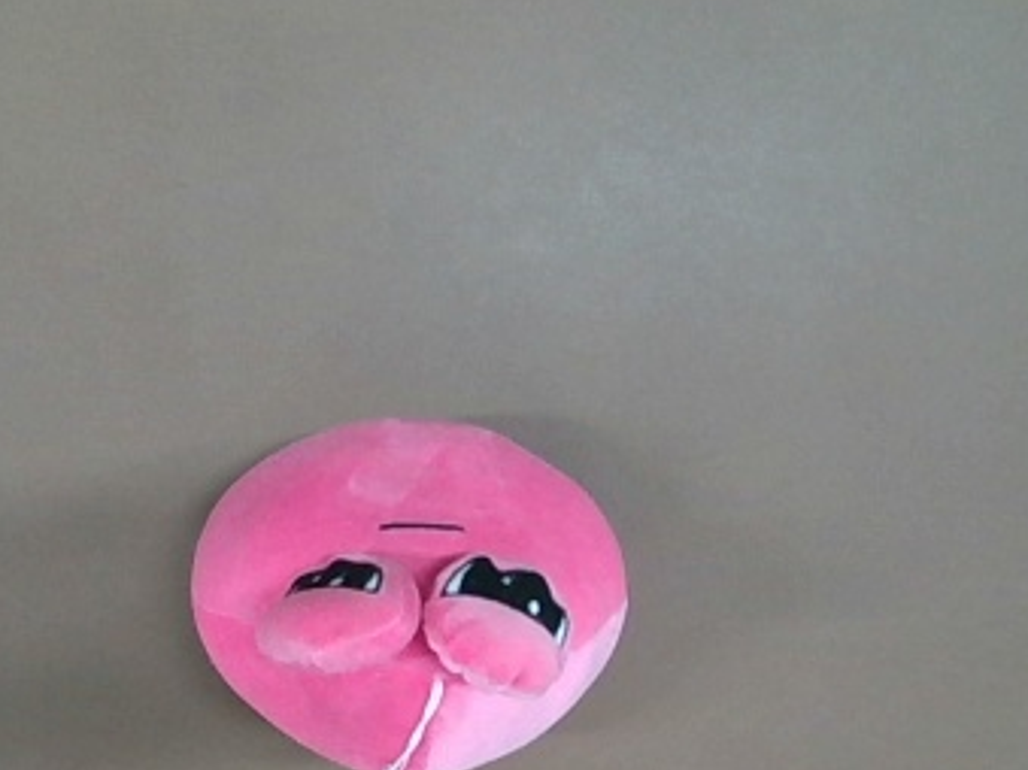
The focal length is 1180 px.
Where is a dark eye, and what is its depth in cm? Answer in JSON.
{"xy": [477, 577], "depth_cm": 43.4}
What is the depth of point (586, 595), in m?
0.494
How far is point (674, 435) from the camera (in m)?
0.580
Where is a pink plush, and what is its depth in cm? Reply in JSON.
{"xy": [410, 592], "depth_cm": 42.9}
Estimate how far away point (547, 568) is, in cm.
48.1
